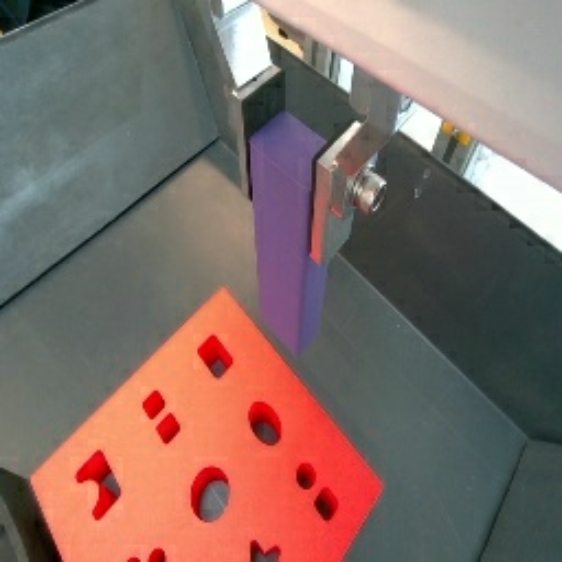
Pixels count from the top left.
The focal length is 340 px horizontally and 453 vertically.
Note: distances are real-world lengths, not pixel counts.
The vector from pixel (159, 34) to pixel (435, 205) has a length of 44 cm.
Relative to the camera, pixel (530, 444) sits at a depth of 37 cm.
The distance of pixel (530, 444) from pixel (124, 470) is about 42 cm.
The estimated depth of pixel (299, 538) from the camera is 29 cm.
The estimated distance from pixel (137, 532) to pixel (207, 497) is 7 cm.
